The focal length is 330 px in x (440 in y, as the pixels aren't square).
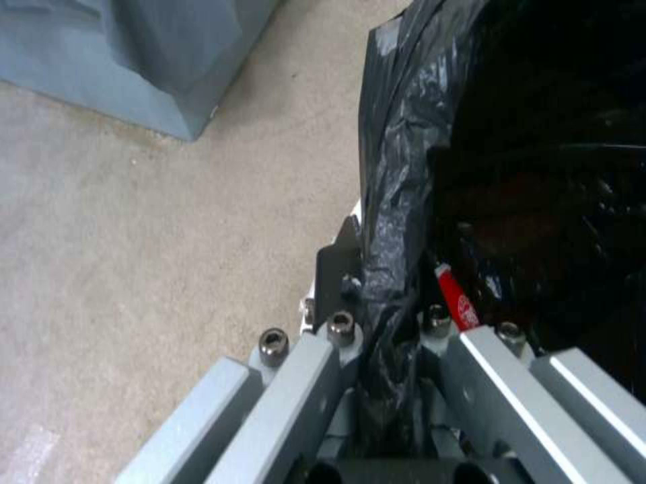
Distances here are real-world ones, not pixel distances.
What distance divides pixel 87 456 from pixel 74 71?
0.47 meters

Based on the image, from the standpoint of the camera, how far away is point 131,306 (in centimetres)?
46.3

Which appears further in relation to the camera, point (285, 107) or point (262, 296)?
point (285, 107)

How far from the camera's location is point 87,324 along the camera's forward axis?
0.46 meters

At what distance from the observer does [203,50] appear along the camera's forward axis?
0.43m

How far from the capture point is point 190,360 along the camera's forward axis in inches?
16.67

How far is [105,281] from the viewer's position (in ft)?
1.58

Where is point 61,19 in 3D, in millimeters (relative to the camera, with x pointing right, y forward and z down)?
(-378, 465, -242)

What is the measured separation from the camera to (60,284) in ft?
1.61

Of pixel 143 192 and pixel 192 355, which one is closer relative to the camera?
pixel 192 355

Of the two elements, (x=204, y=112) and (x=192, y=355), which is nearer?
(x=192, y=355)

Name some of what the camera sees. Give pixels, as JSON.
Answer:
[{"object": "black bag liner", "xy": [398, 222]}]

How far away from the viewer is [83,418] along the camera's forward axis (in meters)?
0.41

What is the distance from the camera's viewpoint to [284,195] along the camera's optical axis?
509mm

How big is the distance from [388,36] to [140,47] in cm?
38.8

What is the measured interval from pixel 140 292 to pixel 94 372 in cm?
9.6

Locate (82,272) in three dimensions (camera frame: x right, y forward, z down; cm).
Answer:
(-36.9, 49.5, 3.3)

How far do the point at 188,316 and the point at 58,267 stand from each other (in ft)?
0.78
